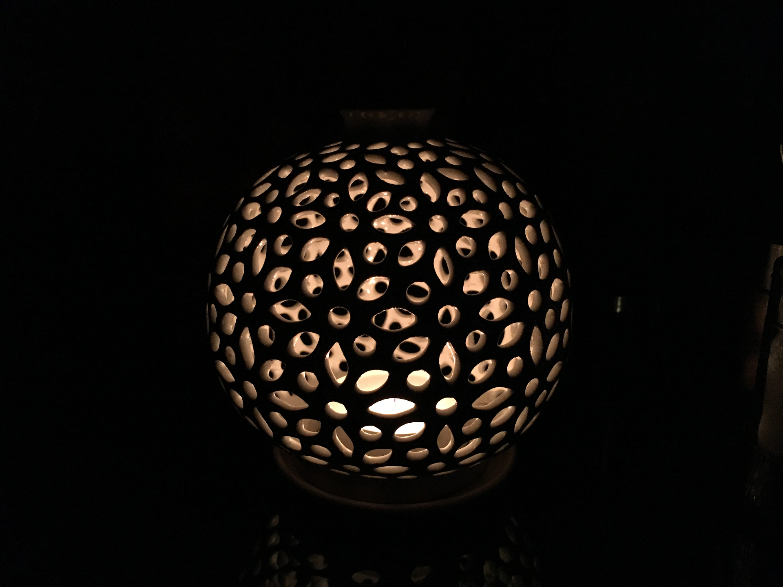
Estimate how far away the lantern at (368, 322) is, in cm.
28.7
